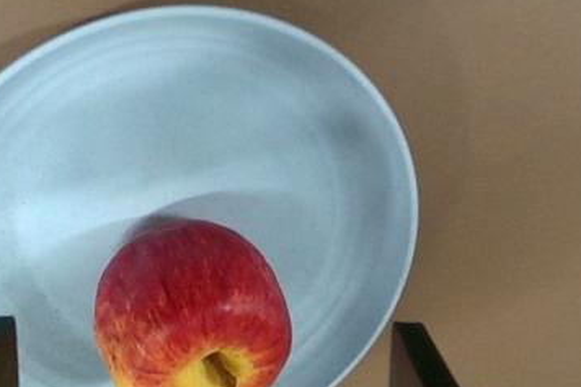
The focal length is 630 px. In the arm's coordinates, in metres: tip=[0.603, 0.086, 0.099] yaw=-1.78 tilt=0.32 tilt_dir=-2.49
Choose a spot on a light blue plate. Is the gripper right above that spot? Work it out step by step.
Light blue plate: at (159, 113)
Where the gripper would land: (169, 241)
Offset right in the image: about 0.002 m
Offset up in the image: about 0.038 m
Image right, in the arm's axes = (cos(yaw), sin(yaw)) = (cos(-1.78), sin(-1.78)) = (-0.208, -0.978)
Image up, in the arm's axes = (-sin(yaw), cos(yaw)) = (0.978, -0.208)
Move = offset right * image right + offset up * image up = 0.002 * (-0.208, -0.978) + 0.038 * (0.978, -0.208) = (0.037, -0.010) m
Goal = tip + move = (0.603, 0.086) + (0.037, -0.010) = (0.640, 0.076) m
Distance to move = sqrt(0.037^2 + (-0.010)^2) = 0.038 m
Lined up (within 0.02 m)? 0.038 >= 0.02, so no
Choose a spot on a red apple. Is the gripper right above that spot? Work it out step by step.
Red apple: at (193, 322)
Where the gripper would land: (169, 241)
Offset right in the image: about 0.004 m
Offset up in the image: about -0.018 m
Image right, in the arm's axes = (cos(yaw), sin(yaw)) = (cos(-1.78), sin(-1.78)) = (-0.208, -0.978)
Image up, in the arm's axes = (-sin(yaw), cos(yaw)) = (0.978, -0.208)
Move = offset right * image right + offset up * image up = 0.004 * (-0.208, -0.978) + (-0.018) * (0.978, -0.208) = (-0.018, 0.000) m
Goal = tip + move = (0.603, 0.086) + (-0.018, 0.000) = (0.585, 0.086) m
Distance to move = sqrt((-0.018)^2 + 0.000^2) = 0.018 m
Lined up (within 0.02 m)? 0.018 < 0.02, so yes
